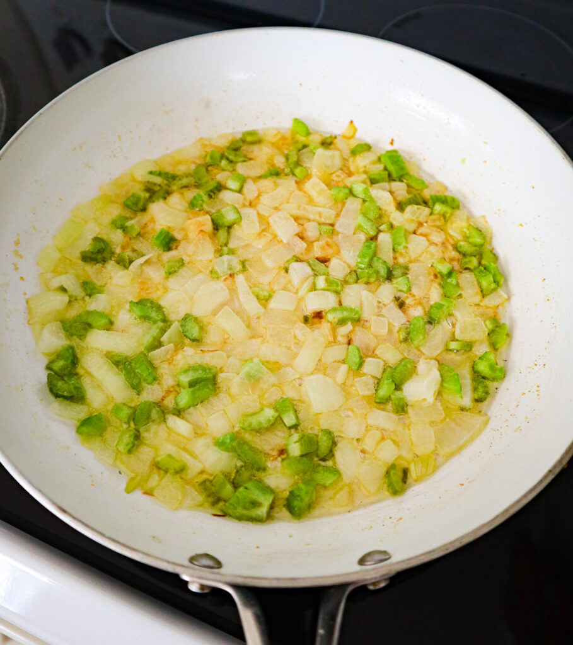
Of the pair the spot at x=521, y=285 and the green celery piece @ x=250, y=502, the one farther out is the spot at x=521, y=285.
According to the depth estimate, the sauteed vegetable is 41 centimetres from the camera.
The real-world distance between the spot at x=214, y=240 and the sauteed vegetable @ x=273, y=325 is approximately 6 centimetres.
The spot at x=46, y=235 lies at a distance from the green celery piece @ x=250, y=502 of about 16 centimetres.
